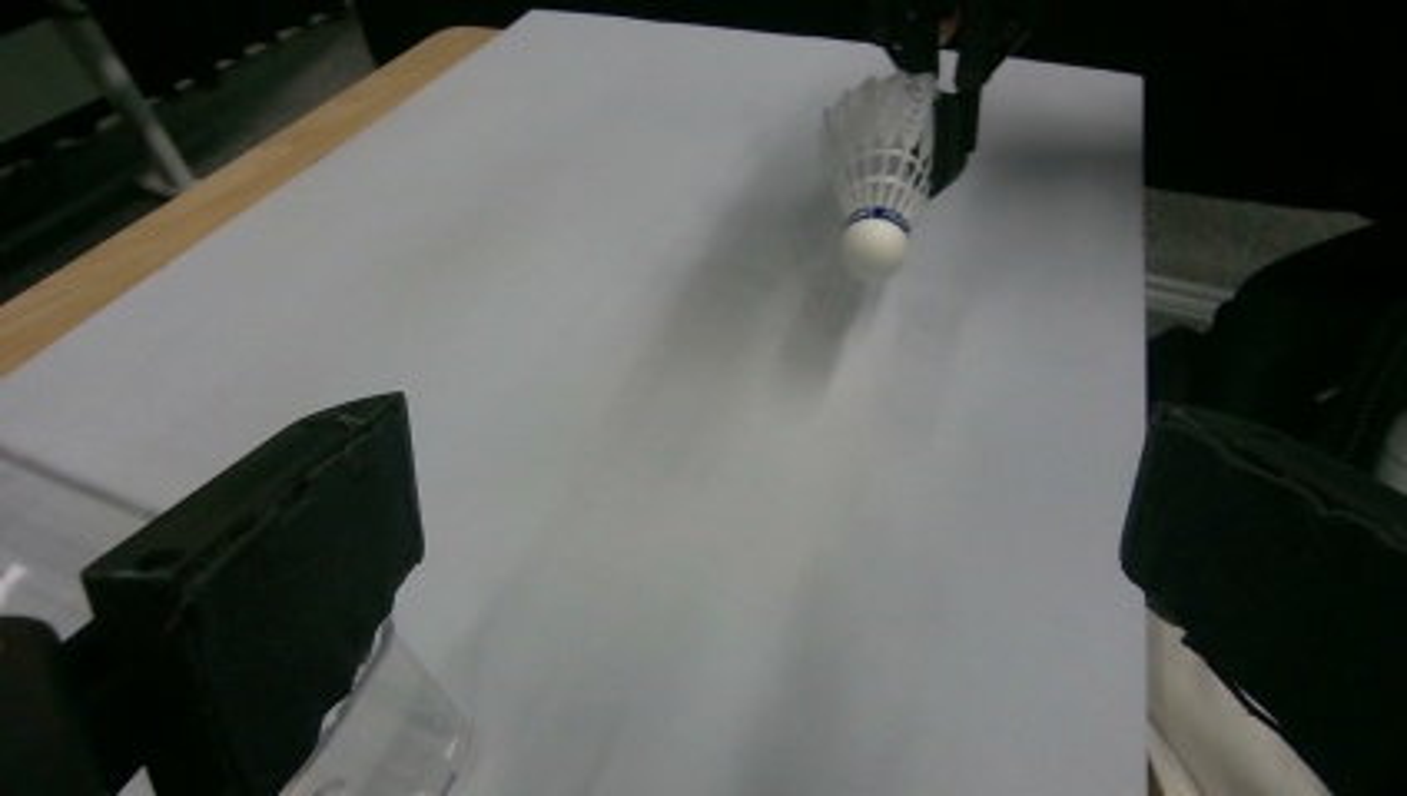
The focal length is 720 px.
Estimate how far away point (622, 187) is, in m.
0.436
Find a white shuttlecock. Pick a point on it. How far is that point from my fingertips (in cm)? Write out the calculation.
Where the fingertips would meet: pixel (765, 446), depth ≈ 11.4 cm
White shuttlecock: pixel (877, 124), depth ≈ 29.2 cm
Ahead = object depth − fingertip depth = 29.2 − 11.4 = 17.8 cm
Right of the fingertips ≈ 6.1 cm
Down from the fingertips ≈ -11.9 cm
Total distance = √(ahead² + right² + down²) = √(17.8² + 6.1² + (-11.9)²) = 22.3 cm
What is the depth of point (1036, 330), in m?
0.339
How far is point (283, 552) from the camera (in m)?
0.063
